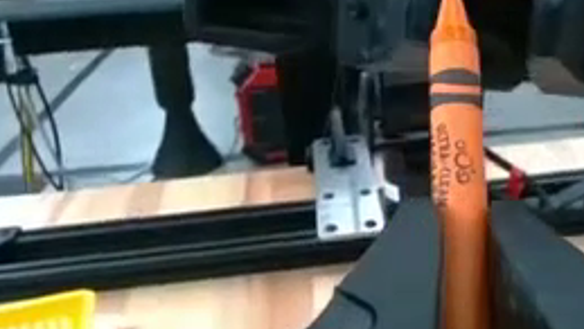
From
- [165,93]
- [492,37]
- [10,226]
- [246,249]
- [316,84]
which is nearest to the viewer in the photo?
[492,37]

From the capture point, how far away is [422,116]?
1.643ft

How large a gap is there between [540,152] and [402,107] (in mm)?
230

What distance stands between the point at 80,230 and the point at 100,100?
10.173 ft

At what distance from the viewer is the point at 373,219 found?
55.8 cm

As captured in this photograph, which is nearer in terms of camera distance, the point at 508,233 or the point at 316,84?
the point at 508,233

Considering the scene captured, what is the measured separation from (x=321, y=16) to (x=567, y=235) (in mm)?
392

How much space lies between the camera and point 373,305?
2.86 inches

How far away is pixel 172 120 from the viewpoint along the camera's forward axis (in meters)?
2.734

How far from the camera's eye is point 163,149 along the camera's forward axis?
2.761 meters

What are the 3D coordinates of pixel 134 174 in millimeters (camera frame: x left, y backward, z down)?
(567, -2817, 31)

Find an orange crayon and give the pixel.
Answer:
[452, 183]

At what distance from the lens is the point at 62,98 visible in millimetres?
3688

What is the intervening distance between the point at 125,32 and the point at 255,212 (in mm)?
362

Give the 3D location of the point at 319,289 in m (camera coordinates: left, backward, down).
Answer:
(-0.021, -0.524, 0.087)

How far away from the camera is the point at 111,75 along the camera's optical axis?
396.2cm

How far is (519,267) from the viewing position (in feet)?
0.263

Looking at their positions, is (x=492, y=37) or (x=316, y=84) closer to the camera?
(x=492, y=37)
